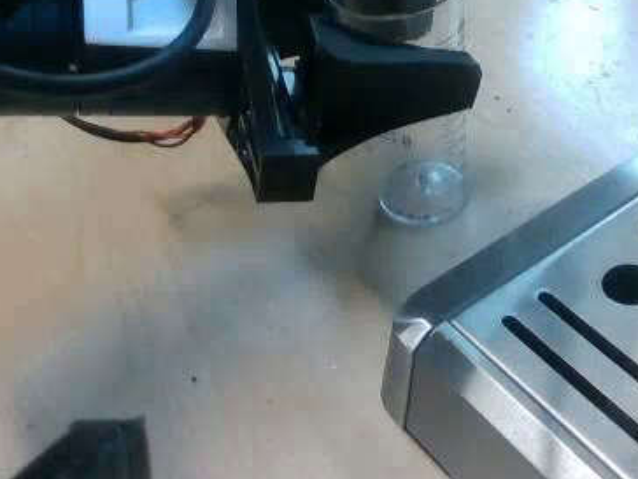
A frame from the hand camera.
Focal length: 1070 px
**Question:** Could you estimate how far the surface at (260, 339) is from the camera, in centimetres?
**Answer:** 43.7

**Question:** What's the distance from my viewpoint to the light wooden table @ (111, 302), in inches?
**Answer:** 18.4

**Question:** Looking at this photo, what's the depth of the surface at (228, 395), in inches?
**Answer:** 16.5

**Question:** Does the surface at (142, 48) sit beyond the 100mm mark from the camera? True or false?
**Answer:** true

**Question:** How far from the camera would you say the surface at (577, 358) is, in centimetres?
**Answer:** 32.9

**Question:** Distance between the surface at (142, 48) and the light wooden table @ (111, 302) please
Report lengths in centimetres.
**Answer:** 14.8

